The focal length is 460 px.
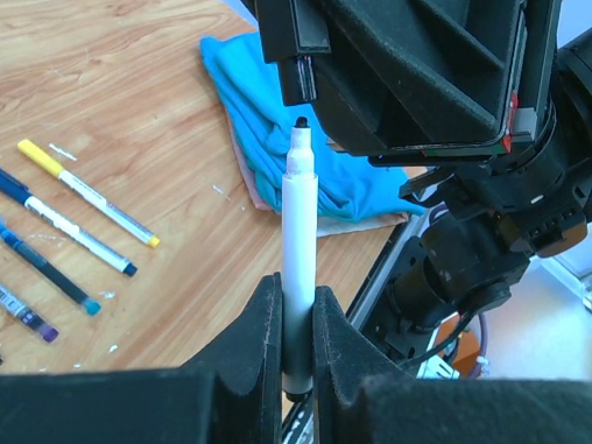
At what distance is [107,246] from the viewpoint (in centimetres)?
37.4

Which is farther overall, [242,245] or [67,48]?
[67,48]

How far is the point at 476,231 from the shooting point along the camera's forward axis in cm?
37.1

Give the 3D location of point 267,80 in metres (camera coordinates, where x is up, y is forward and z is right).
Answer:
(0.165, 0.540, -0.033)

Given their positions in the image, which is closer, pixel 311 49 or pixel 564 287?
pixel 311 49

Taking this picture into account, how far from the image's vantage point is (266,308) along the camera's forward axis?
0.117 metres

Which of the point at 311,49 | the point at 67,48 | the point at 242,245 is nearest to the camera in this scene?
the point at 311,49

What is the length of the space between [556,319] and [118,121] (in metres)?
0.599

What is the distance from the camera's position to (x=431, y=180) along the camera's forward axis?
0.911ft

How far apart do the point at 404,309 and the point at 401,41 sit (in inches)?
14.62

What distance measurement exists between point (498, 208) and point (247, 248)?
24.6 centimetres

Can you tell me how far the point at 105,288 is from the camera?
35.4cm

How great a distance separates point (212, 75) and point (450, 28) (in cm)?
44.1

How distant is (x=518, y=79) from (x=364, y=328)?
325mm

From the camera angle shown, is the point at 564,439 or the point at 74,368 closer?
the point at 564,439

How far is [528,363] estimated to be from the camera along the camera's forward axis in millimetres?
530

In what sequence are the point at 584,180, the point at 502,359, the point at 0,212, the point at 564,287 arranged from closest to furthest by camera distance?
the point at 584,180 → the point at 0,212 → the point at 502,359 → the point at 564,287

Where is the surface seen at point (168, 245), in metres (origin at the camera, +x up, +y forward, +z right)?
(-0.021, 0.401, -0.112)

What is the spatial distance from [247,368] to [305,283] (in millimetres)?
43

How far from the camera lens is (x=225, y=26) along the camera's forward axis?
0.641 meters

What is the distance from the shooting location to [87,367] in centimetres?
31.5

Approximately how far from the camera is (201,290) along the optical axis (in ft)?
1.281

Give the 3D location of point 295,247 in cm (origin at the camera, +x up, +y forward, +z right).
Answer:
(-0.7, 11.6, 0.0)
